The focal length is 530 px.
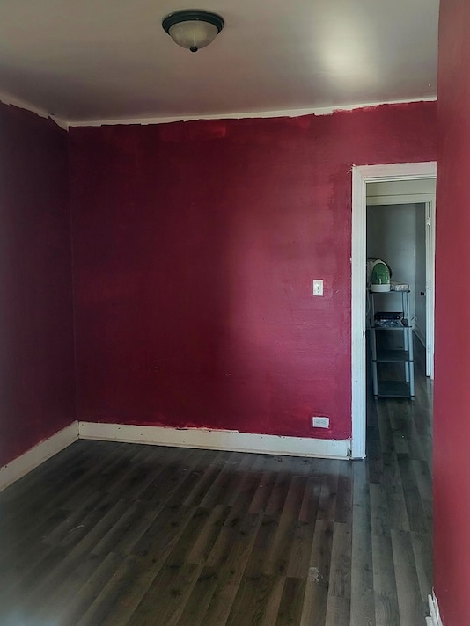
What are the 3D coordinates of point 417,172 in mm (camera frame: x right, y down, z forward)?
(1145, -883, 3330)

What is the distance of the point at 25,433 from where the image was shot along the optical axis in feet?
11.2

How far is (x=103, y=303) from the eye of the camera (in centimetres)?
393

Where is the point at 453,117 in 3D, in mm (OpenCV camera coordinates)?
(624, -560, 1512)

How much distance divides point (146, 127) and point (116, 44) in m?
1.44

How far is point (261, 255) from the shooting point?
3.63 m

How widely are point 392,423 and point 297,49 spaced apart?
3091 mm

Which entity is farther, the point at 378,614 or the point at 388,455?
the point at 388,455

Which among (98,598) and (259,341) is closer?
(98,598)

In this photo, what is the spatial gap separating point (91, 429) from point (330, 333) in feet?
6.41

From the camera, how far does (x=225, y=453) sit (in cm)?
381

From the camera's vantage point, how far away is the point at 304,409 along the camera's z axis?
146 inches

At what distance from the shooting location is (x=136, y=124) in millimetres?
3694

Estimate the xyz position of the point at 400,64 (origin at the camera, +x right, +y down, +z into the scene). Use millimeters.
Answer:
(821, -1232, 2602)

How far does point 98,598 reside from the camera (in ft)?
7.27

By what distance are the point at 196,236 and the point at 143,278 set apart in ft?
1.65

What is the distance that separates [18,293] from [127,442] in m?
1.43

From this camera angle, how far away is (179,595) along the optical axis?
88.1 inches

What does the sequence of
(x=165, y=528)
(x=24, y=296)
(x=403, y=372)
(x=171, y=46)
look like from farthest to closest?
(x=403, y=372), (x=24, y=296), (x=165, y=528), (x=171, y=46)

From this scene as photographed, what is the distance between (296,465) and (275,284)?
3.99ft

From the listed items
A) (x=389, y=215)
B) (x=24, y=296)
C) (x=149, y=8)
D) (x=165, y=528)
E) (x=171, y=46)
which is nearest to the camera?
(x=149, y=8)

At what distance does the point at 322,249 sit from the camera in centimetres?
354

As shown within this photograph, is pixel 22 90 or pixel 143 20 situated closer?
pixel 143 20
